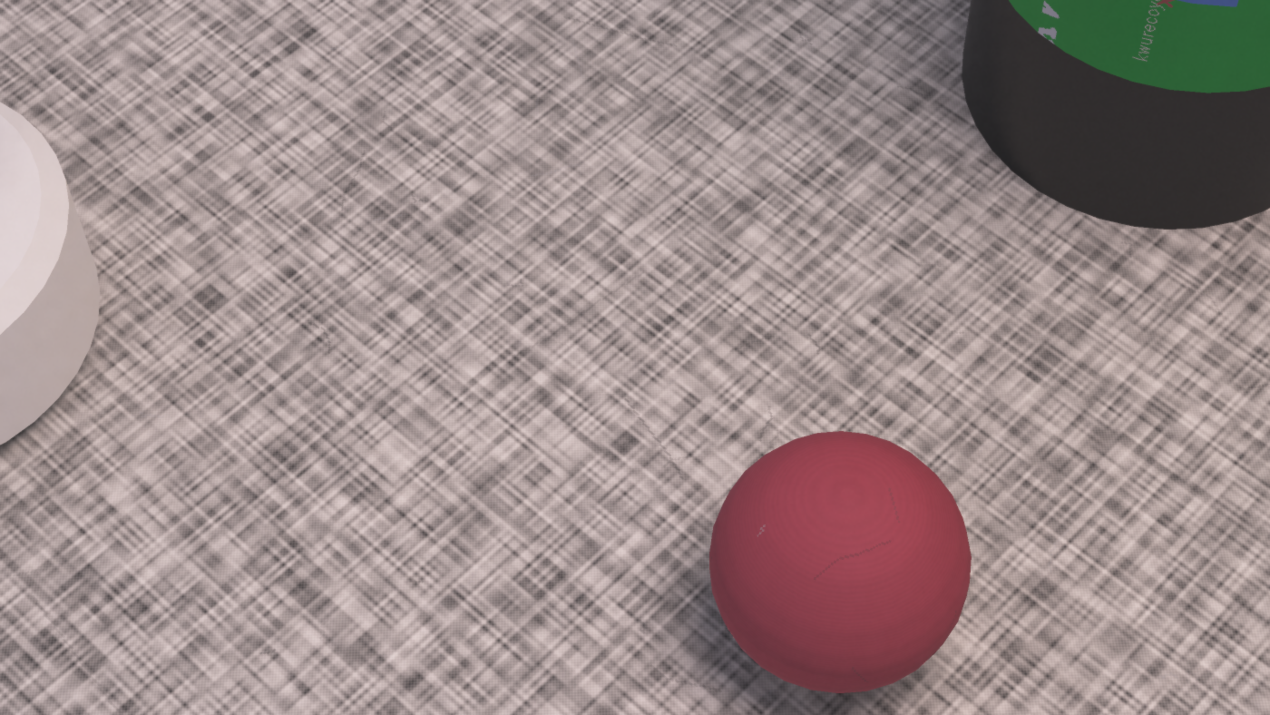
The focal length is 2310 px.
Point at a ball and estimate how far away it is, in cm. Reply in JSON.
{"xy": [840, 562], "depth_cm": 35.9}
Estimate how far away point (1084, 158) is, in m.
0.435
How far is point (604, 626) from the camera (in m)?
0.398
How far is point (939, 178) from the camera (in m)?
0.453
